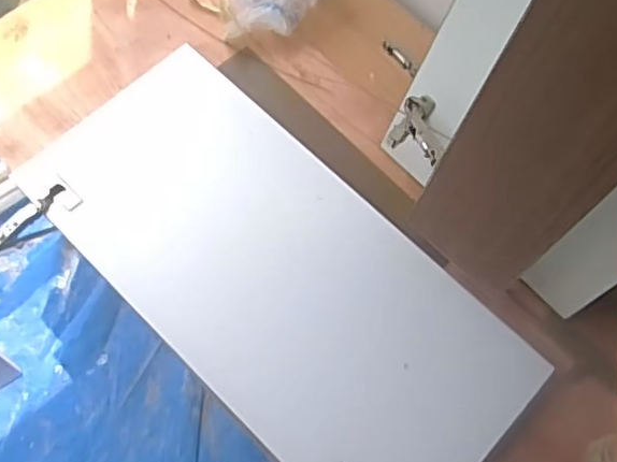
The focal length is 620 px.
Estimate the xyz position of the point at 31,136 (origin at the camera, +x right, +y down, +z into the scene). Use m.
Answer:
(-0.392, -0.134, 0.878)

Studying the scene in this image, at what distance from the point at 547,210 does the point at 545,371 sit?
0.784ft

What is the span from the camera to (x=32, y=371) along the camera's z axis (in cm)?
137.7

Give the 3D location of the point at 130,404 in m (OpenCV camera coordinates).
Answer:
(-0.389, 0.379, 1.361)

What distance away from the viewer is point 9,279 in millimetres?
1451

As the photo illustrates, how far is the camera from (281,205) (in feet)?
2.772

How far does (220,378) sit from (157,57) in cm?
48.9

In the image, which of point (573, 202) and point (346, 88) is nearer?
point (573, 202)

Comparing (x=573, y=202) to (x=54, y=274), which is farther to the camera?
(x=54, y=274)

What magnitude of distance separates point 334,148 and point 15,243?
93.7 cm

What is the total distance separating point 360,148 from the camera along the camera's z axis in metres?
0.897

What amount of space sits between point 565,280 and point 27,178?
71.5 centimetres

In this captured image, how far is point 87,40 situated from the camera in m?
0.940

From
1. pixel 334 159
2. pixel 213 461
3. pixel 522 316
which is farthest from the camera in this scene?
pixel 213 461

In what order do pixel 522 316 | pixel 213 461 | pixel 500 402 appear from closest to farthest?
pixel 500 402 < pixel 522 316 < pixel 213 461

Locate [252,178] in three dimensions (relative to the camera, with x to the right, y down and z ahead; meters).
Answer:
(-0.078, -0.073, 0.861)

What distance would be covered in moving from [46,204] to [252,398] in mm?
368

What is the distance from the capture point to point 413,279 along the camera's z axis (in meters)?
0.785

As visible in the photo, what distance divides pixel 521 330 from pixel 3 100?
0.794m

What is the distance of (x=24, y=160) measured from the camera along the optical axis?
0.858m

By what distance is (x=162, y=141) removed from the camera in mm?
878

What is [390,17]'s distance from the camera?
0.996 metres

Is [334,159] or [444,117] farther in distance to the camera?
[334,159]
